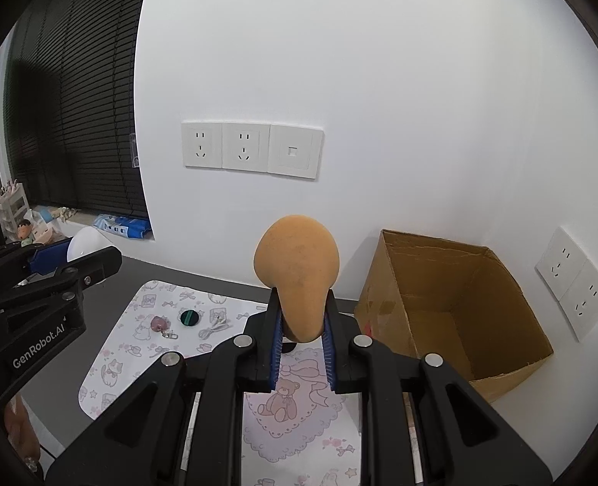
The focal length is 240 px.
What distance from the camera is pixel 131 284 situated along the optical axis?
50.5 centimetres

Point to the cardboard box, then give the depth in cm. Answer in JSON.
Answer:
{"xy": [452, 300], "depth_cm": 49.0}

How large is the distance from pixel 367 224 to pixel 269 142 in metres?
0.234

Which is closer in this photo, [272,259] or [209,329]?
[272,259]

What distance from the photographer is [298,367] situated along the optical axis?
40.6 cm

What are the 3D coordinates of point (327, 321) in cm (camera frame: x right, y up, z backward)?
(1.2, -3.3, -9.5)

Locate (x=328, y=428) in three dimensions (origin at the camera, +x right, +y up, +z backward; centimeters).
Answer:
(5.0, -31.2, -30.6)

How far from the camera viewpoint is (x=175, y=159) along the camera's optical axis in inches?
15.68

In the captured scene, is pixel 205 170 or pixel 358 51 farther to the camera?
pixel 205 170

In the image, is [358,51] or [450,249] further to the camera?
[450,249]

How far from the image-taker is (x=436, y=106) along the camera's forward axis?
292 mm

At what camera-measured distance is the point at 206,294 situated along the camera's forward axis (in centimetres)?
52.4

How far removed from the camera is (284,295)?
0.105 meters

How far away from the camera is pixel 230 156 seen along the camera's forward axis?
38.5 cm

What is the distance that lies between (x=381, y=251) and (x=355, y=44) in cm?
34.0

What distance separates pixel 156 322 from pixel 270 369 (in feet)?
1.544

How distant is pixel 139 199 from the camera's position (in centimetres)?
51.2

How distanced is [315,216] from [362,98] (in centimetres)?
22.9
